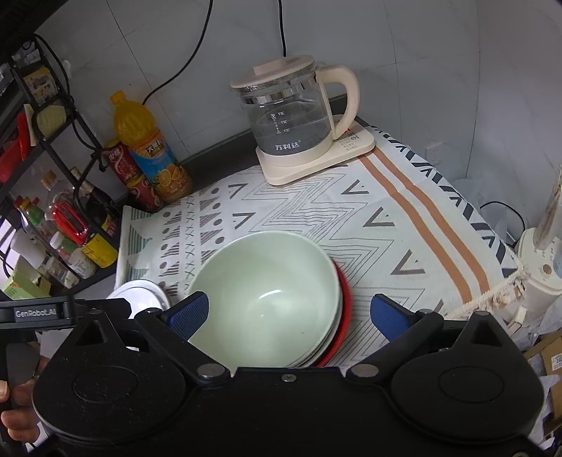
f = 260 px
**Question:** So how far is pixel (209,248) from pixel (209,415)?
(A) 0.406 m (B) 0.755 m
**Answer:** (A)

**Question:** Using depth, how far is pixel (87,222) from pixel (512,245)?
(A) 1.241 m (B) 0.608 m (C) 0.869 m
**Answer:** (A)

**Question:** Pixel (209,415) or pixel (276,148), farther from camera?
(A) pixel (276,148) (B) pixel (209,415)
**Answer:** (A)

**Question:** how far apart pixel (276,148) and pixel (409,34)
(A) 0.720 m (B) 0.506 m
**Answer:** (B)

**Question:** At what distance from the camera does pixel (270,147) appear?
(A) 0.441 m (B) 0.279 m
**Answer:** (A)

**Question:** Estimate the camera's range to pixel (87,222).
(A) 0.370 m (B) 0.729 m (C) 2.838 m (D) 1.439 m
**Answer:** (A)

